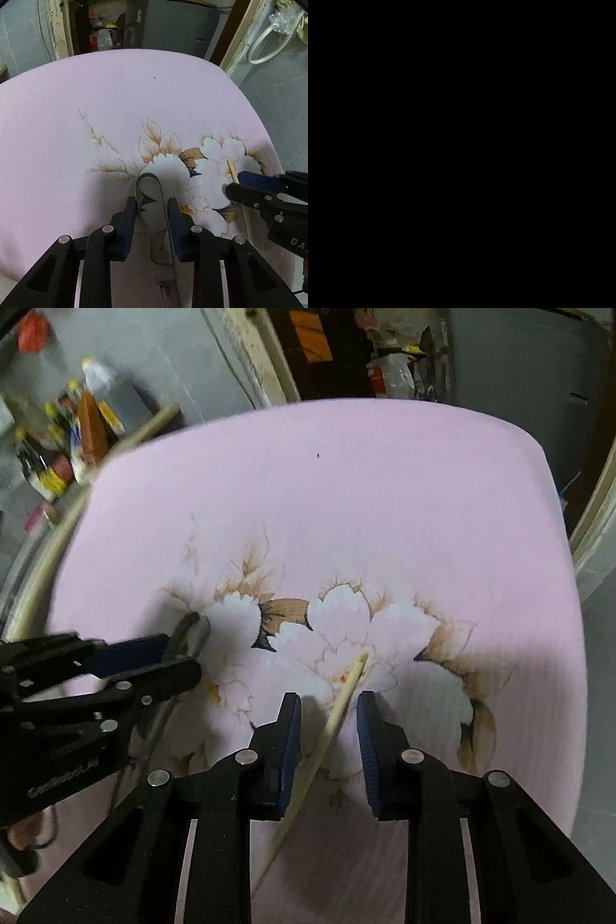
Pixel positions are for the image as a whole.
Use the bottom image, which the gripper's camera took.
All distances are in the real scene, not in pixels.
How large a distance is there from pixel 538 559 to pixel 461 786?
0.106 m

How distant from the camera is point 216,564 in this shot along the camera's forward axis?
172mm

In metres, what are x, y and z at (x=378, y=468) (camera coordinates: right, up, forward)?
(0.042, 0.090, 0.157)

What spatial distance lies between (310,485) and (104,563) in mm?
208

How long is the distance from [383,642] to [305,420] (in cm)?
18.7

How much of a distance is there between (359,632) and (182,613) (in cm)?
10.6

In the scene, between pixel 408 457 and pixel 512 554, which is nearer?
pixel 512 554

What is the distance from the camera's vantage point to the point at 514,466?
0.123 metres

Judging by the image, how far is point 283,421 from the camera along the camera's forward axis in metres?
0.202

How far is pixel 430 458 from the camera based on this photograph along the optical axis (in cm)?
14.6

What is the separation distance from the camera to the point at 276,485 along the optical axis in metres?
0.182

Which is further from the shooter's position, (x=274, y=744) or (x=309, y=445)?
(x=309, y=445)

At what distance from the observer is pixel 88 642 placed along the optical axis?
0.403 feet

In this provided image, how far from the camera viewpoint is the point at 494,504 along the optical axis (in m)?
0.119

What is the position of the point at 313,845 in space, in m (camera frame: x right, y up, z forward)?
(0.001, -0.094, 0.092)

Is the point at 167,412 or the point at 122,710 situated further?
the point at 167,412

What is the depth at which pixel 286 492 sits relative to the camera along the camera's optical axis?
0.176m

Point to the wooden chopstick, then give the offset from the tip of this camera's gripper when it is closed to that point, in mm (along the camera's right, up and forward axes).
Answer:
(347, 687), offset (7, 12, -12)
